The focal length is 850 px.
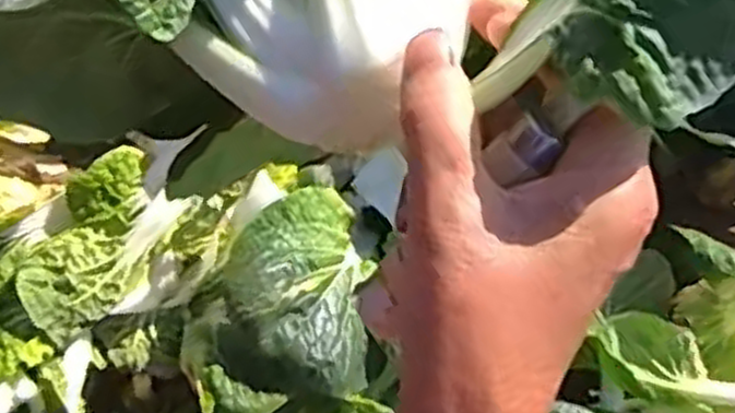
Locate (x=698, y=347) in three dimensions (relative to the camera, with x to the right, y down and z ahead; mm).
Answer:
(234, 98, 630)

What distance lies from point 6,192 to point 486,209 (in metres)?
0.442

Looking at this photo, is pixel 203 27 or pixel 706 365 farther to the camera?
pixel 706 365

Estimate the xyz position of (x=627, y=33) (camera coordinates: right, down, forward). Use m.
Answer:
(0.065, -0.044, 0.213)

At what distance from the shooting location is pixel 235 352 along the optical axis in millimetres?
563

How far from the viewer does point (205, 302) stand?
0.616 m

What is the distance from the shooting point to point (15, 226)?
2.003 feet

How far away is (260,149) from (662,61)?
244mm

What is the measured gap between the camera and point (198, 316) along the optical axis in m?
0.612

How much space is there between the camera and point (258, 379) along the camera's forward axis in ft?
1.863

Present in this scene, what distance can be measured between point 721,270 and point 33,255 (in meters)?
0.490

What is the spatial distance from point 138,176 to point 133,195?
1.4 cm

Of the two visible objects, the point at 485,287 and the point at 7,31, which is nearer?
the point at 485,287

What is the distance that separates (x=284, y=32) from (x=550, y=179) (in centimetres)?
9.3

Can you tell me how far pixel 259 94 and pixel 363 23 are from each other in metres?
0.041

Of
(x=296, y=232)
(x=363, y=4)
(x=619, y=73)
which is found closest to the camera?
(x=619, y=73)

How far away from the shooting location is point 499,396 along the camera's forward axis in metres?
0.235

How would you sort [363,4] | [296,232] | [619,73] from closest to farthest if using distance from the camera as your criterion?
[619,73]
[363,4]
[296,232]

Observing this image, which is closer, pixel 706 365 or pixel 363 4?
pixel 363 4

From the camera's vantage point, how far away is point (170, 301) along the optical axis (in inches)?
24.54

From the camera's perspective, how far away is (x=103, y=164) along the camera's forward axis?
1.994 ft

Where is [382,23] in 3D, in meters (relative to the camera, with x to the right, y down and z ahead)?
(0.005, -0.057, 0.259)

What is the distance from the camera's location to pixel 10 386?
582mm
